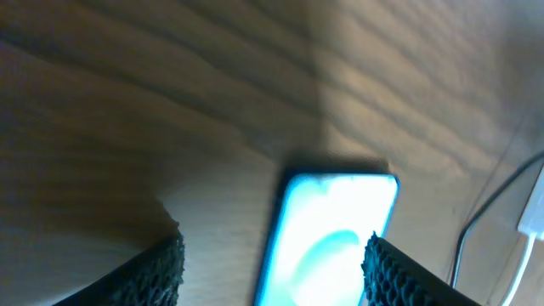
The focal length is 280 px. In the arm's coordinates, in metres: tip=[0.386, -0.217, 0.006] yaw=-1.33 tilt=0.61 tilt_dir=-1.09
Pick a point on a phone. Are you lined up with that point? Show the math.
Phone: at (335, 202)
Going straight down, the gripper lands at: (246, 226)
Offset right in the picture ≈ 0.042 m
Offset up in the picture ≈ 0.002 m
Picture right, in the arm's axes = (cos(yaw), sin(yaw)) = (cos(-1.33), sin(-1.33)) = (0.238, -0.971)
Picture up, in the arm's axes = (-sin(yaw), cos(yaw)) = (0.971, 0.238)
Move = offset right × picture right + offset up × picture up = 0.042 × (0.238, -0.971) + 0.002 × (0.971, 0.238) = (0.012, -0.040) m
Target = tip + move = (0.386, -0.217) + (0.012, -0.040) = (0.398, -0.257) m
Distance to move = √(0.012² + (-0.040)²) = 0.042 m
Lined up (within 0.02 m)? 0.042 ≥ 0.02, so no
